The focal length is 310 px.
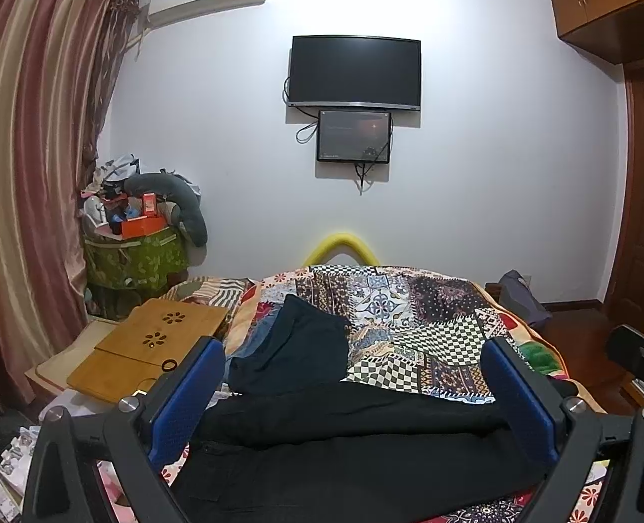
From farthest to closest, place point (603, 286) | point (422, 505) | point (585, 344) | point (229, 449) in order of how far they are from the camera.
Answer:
point (603, 286) → point (585, 344) → point (229, 449) → point (422, 505)

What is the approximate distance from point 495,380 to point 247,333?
2.560 ft

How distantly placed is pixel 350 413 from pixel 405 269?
772mm

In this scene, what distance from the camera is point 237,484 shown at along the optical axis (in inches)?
12.48

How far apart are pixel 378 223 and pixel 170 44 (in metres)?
1.84

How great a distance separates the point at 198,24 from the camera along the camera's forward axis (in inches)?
56.83

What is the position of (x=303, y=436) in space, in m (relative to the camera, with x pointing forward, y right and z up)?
(0.393, -0.032, -0.250)

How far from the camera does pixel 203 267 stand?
6.316ft

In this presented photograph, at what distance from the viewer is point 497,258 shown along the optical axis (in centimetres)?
176.6

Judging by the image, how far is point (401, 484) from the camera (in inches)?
11.36

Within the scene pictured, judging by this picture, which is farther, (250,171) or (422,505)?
(250,171)

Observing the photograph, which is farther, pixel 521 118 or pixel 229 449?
pixel 521 118

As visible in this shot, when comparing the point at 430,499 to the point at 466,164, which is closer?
the point at 430,499

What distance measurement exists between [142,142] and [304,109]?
1.11m

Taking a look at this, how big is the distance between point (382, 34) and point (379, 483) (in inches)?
76.64

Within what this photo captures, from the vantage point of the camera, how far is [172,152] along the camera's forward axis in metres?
1.71

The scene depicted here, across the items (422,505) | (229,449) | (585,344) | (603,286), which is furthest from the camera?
(603,286)

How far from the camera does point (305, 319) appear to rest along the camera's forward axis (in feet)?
2.63

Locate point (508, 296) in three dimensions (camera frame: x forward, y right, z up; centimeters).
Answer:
(165.2, 114.5, -22.5)

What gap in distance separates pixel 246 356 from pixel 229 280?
654 mm

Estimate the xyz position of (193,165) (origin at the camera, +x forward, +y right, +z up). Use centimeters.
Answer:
(172.6, -80.4, 58.2)

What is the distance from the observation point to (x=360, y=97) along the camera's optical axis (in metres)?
1.48

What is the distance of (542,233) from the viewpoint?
1684mm
